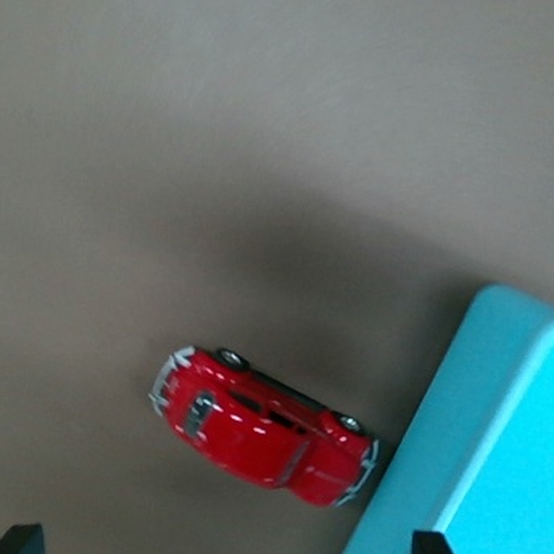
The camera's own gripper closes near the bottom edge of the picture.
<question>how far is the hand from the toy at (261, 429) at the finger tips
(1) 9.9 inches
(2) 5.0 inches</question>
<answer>(2)</answer>
